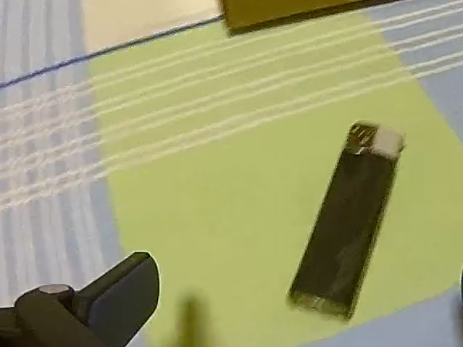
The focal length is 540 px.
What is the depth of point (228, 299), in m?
0.184
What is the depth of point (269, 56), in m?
0.255
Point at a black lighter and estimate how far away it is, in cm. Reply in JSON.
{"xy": [327, 282], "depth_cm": 17.9}
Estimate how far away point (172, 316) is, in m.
0.180
